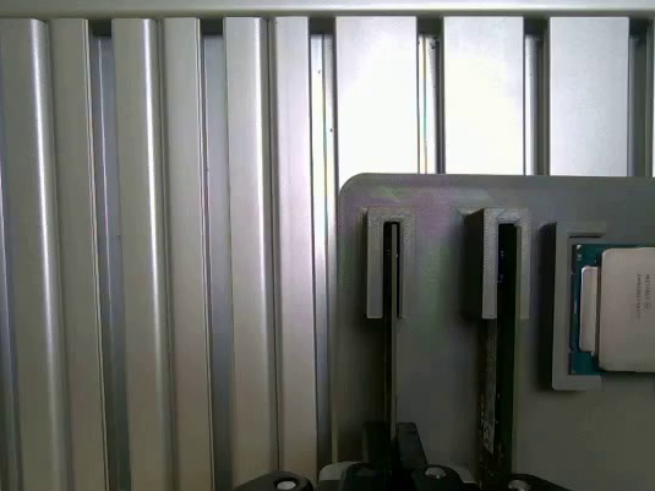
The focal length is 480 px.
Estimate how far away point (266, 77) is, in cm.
17.8
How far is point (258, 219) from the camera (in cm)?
17.9
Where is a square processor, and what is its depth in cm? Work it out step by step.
Pixel: (647, 303)
Edge pixels: (646, 371), (647, 246)
Span in pixels = sqrt((647 - 646)**2 + (371 - 246)**2) = 125 px
True span ~ 4.2 cm
Distance = focal length * true span / span in pixels = 480 * 4.2 / 125 = 16.1 cm
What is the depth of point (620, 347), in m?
0.162
